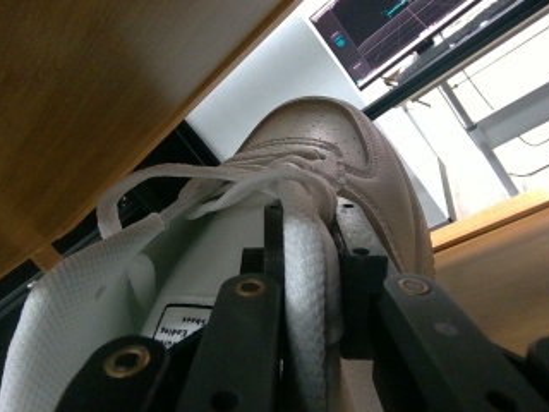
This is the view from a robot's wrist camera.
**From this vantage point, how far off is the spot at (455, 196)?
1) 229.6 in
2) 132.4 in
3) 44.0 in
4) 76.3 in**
4

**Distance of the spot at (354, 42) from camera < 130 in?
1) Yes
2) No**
1

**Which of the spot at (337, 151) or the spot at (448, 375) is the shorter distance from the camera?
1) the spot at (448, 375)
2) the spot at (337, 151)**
1

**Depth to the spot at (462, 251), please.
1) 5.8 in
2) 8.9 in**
2

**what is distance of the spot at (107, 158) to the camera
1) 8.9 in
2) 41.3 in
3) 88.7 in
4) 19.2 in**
1

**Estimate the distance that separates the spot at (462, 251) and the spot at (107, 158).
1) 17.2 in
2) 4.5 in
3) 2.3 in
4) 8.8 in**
4

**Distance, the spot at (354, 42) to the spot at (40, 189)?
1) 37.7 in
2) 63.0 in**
2

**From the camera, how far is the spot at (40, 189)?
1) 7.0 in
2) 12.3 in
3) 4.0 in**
1

